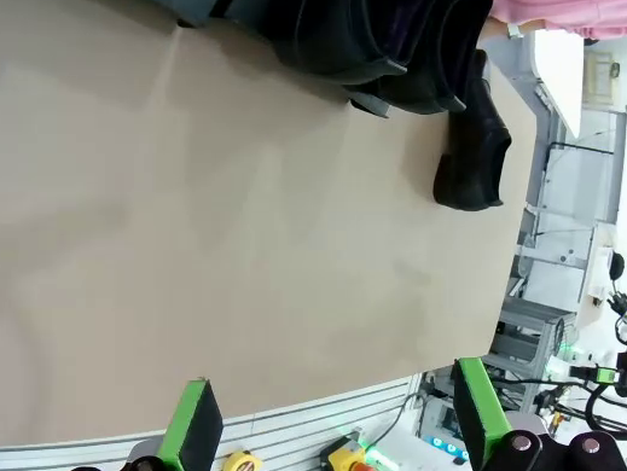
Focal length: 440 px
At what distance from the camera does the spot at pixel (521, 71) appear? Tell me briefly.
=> About 115.7 centimeters from the camera.
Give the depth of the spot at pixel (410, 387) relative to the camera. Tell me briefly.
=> Approximately 101.2 centimeters.
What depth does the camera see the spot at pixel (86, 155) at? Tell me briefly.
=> About 30.3 centimeters.
